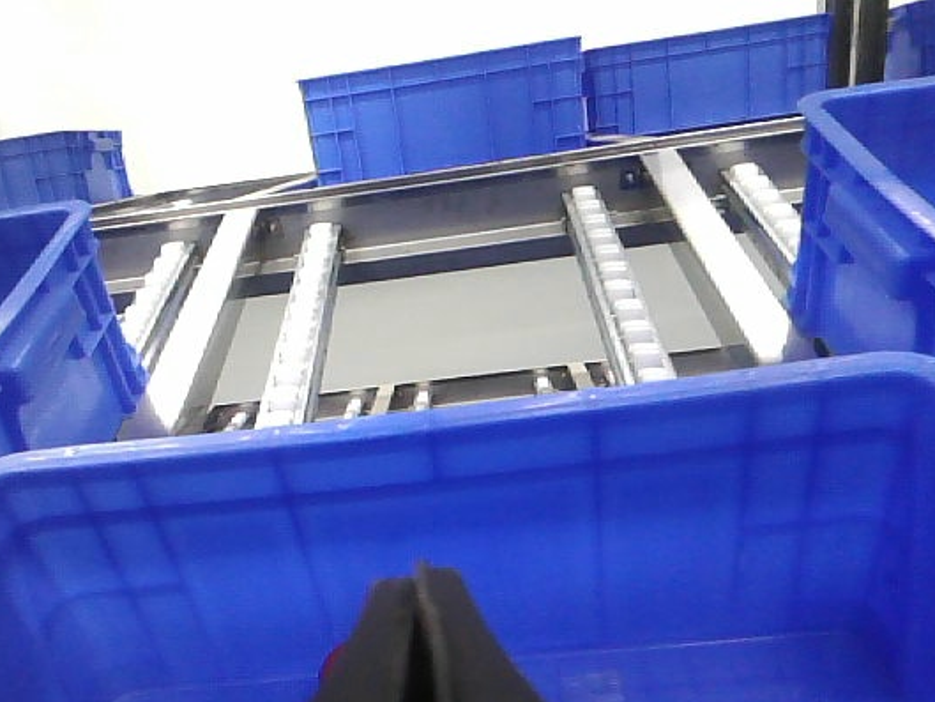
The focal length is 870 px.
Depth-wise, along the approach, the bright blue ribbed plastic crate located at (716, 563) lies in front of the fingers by 0.27 m.
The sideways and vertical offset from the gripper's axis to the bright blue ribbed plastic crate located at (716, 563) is 0.15 m right and 0.15 m down.
